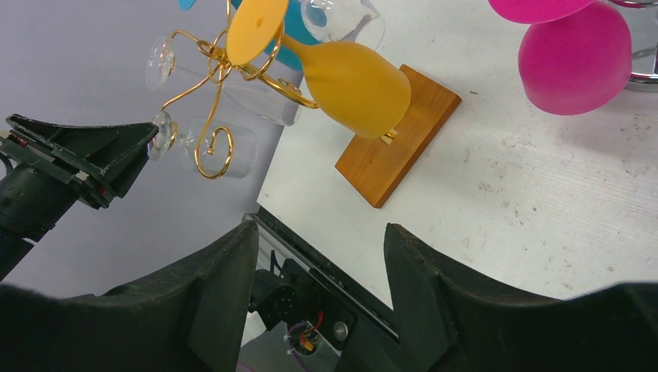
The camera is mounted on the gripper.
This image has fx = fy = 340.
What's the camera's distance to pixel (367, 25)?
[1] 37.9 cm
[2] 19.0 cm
1

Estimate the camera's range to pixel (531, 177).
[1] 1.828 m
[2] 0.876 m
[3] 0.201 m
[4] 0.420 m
4

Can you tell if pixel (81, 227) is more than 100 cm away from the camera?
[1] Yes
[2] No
2

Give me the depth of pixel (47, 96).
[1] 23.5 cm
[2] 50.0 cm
2

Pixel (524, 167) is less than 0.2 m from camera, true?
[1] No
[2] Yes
1

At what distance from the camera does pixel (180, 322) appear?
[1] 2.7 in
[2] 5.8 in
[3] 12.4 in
1

